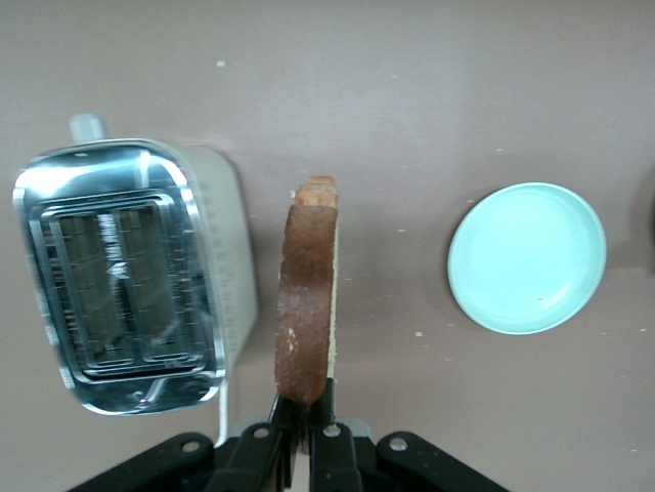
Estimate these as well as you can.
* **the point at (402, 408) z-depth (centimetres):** 57
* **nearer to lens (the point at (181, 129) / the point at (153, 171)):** point at (153, 171)
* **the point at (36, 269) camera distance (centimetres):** 34
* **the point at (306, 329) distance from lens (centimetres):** 14
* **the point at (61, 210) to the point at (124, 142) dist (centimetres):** 8
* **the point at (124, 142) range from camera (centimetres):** 32
